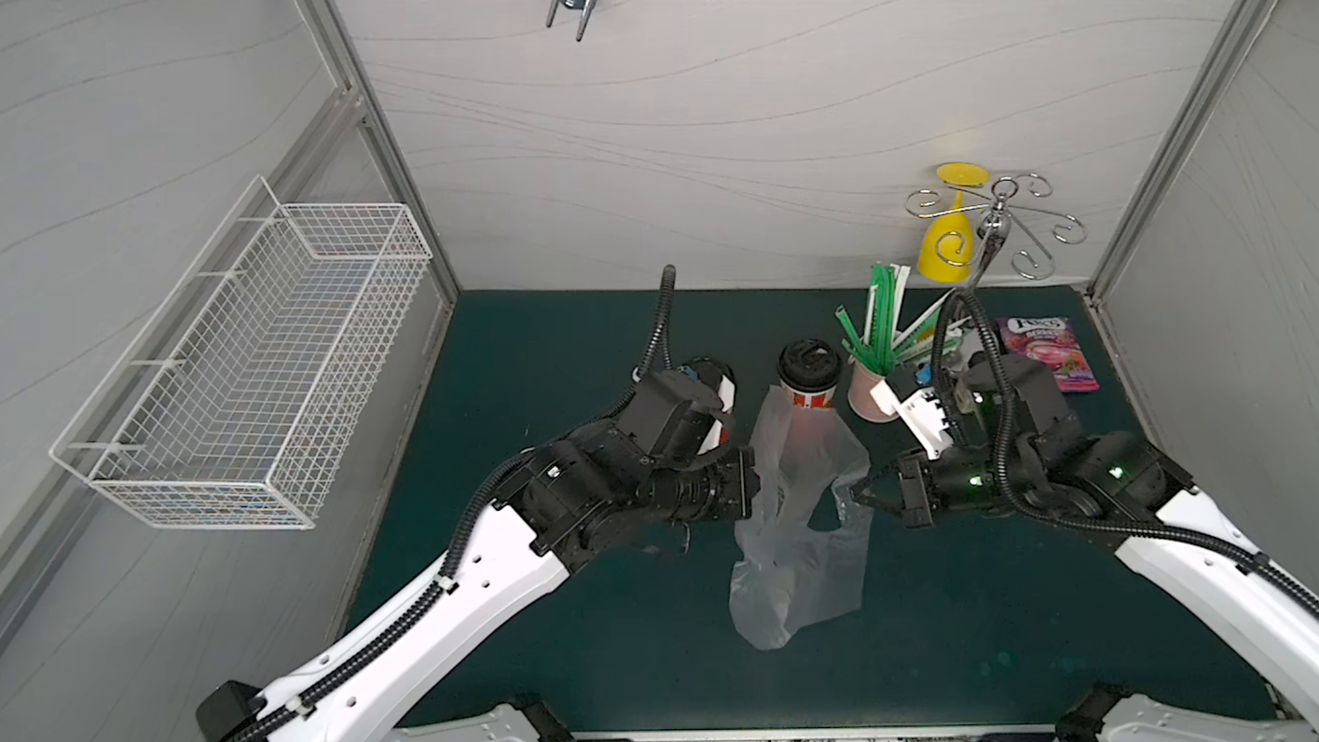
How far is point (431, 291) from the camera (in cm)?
122.8
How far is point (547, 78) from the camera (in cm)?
95.4
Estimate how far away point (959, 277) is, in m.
1.10
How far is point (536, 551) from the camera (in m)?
0.45
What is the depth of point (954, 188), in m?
1.00
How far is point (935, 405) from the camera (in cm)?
64.3
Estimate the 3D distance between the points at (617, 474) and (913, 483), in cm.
25.9
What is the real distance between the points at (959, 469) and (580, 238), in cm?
81.9
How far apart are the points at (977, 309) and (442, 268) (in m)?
0.99
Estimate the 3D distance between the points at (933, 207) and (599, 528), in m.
0.69
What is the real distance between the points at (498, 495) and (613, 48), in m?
0.69
